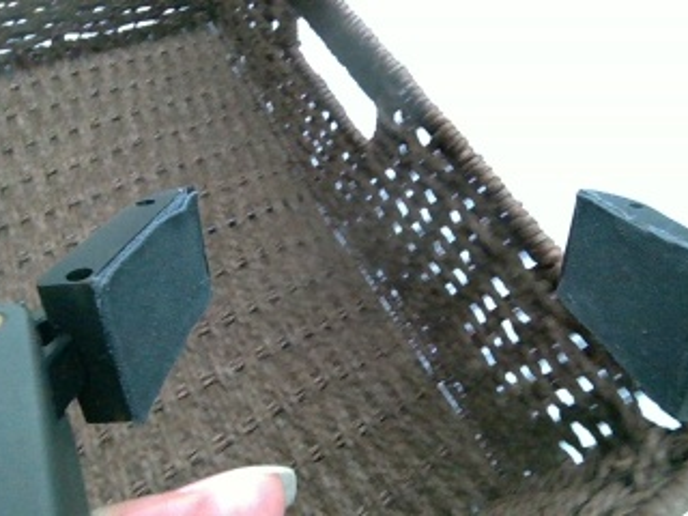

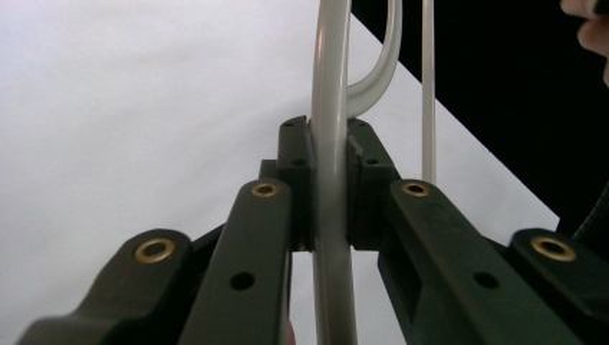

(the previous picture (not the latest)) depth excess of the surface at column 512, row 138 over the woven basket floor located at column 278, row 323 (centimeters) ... 8.8
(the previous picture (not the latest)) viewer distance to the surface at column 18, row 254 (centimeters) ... 24.2
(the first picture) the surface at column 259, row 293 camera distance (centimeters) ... 24.4
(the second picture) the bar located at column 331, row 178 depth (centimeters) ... 9.6
